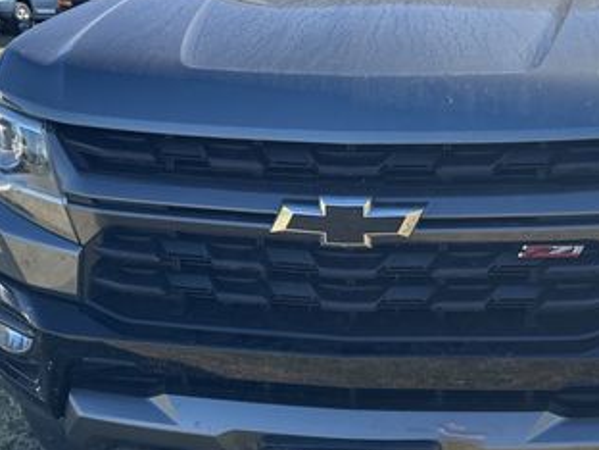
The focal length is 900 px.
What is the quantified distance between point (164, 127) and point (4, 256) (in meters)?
0.51

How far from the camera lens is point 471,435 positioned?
5.69 ft

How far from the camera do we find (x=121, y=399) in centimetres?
195

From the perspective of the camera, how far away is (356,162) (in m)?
1.73

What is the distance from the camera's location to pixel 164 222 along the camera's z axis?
6.07ft

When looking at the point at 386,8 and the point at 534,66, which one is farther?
the point at 386,8

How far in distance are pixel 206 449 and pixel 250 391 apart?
151 millimetres

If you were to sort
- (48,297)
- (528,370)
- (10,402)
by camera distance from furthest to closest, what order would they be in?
1. (10,402)
2. (48,297)
3. (528,370)

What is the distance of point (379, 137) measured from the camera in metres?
1.68

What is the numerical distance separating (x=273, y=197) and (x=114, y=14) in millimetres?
881

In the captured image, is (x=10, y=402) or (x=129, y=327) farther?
(x=10, y=402)

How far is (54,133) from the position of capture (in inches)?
77.7

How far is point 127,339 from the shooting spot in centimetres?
188

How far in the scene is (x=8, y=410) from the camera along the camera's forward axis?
3.18 metres

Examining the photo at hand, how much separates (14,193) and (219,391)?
2.09 feet

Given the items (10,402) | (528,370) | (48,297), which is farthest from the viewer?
(10,402)

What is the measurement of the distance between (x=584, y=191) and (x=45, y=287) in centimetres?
114

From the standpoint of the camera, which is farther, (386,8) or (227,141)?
(386,8)

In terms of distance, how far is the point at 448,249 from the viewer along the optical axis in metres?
1.72

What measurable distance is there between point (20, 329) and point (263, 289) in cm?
57

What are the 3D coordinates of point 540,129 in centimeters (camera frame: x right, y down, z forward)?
(45, -18, 165)

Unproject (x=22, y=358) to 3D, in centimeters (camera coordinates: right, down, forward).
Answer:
(-61, 29, 207)

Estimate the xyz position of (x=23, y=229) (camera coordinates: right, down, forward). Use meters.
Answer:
(-0.59, 0.01, 2.02)
